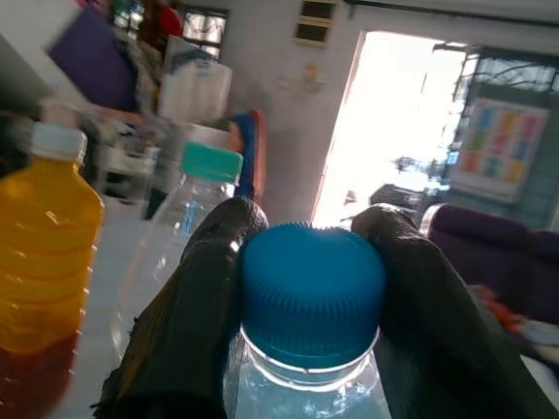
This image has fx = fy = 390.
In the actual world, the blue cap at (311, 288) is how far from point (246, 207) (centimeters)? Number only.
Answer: 2.8
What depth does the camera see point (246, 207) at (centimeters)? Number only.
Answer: 8.9
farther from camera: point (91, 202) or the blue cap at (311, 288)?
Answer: point (91, 202)
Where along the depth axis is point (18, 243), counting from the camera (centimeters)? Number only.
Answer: 21.5
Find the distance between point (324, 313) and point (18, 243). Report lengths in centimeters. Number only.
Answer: 21.3
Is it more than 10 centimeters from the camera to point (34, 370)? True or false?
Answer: true
